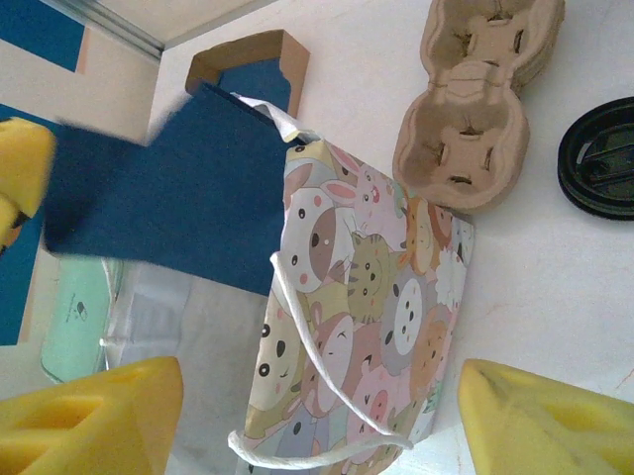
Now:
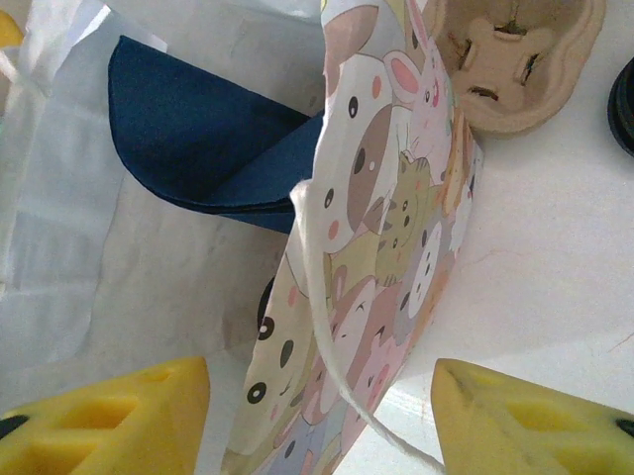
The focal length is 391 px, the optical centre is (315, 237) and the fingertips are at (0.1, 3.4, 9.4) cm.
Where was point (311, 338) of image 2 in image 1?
[299, 343]
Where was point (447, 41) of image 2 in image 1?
[421, 147]
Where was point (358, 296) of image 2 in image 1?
[336, 325]
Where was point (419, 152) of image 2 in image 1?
[370, 231]
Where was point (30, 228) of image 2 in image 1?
[140, 303]
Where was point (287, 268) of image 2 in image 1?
[274, 298]
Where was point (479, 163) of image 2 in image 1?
[467, 234]
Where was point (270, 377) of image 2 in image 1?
[272, 361]
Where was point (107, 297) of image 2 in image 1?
[184, 352]
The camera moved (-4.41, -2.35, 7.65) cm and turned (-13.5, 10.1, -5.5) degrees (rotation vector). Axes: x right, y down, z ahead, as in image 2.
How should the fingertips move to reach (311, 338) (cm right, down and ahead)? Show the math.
Same point in image 1: (299, 343)
Lens distortion: small
With the camera's turn undone = (299, 343) rotated by (13.5, -10.1, 5.5) degrees = (225, 244)
Disparity in y = 244 - 338 = -94 px
Pixels from centre = 244 - 237 = 7 px
Depth = (focal length * move down - pixels from centre * move ahead) / disparity = (391 * (-2.35) - 7 * 7.65) / (-94) = (-918.85 - 53.55) / (-94) = -972.4 / (-94) = 10.3 cm
Right of the camera = (x - centre x) * depth / focal length = (311 - 315) * 10.3 / 391 = -0.1 cm
Down from the camera = (y - centre y) * depth / focal length = (338 - 237) * 10.3 / 391 = 2.7 cm
From the fingertips = (right, down, depth) - fingertips = (-0.1, 2.7, 10.3) - (0.1, 3.4, 9.4) = (-0.2, -0.7, 0.9) cm
Is that point where the fingertips would close? maybe
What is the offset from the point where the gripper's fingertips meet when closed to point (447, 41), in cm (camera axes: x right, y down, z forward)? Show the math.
Same point in image 1: (421, 147)
Lens distortion: small
With the camera's turn undone = (421, 147) rotated by (13.5, -10.1, 5.5) degrees = (368, 56)
Disparity in x = 368 - 447 = -79 px
Pixels from centre = 368 - 315 = 53 px
Depth = (focal length * move right - pixels from centre * move ahead) / disparity = (391 * (-4.41) - 53 * 7.65) / (-79) = (-1724.31 - 405.45) / (-79) = -2129.76 / (-79) = 27.0 cm
Right of the camera ~ 9.3 cm
Down from the camera ~ -13.8 cm
From the fingertips = (right, down, depth) - fingertips = (9.3, -13.8, 27.0) - (0.1, 3.4, 9.4) = (9.2, -17.2, 17.6) cm
Is that point where the fingertips would close? no
